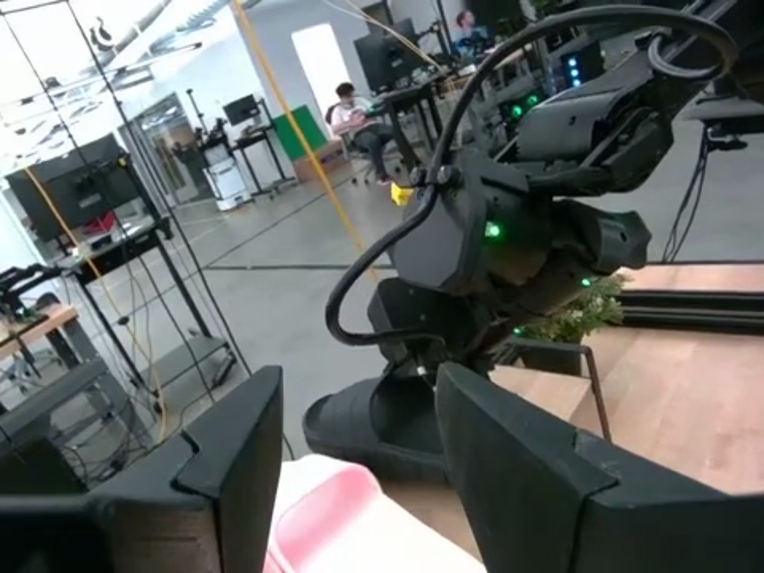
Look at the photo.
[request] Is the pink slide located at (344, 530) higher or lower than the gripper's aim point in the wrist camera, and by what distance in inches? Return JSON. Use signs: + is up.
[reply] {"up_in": -9.5}
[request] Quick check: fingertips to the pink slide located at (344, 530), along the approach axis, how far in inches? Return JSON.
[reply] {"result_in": 7.9}
